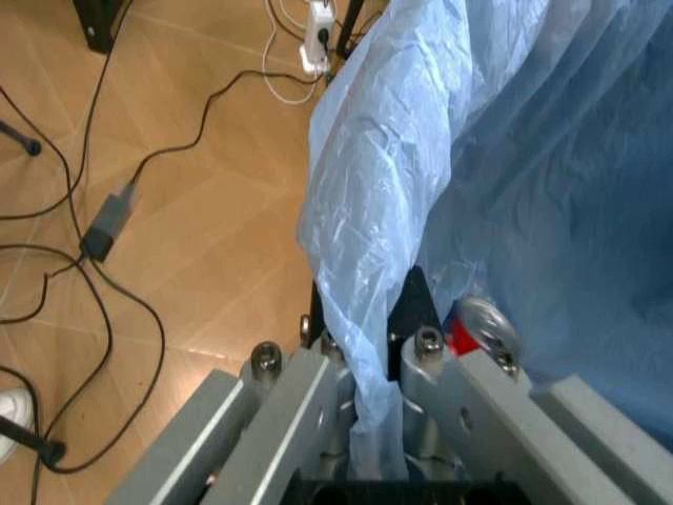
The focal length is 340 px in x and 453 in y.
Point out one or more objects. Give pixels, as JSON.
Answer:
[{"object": "film", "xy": [363, 317]}]

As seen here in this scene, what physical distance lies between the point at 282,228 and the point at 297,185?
12.3 cm

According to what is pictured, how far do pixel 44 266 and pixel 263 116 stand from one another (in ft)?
2.131

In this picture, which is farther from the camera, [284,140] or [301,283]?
[284,140]

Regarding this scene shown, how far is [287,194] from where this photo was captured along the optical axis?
3.365ft

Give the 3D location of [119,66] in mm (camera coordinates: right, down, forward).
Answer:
(-658, -434, 1033)

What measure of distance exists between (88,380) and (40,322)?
0.152m

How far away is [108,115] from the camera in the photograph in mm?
970

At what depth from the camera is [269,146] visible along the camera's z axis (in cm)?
106.7

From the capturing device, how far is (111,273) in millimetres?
831

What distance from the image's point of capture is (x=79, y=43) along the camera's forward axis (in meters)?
1.029

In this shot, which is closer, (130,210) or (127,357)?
(127,357)

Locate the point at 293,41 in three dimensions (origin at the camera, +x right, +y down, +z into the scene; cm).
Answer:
(-15.2, -58.8, 124.4)

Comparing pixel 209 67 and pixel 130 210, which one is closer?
pixel 130 210

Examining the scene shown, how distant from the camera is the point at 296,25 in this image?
50.09 inches

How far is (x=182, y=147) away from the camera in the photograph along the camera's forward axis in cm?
99.2

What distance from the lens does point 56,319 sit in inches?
30.32

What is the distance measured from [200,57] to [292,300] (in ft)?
2.273
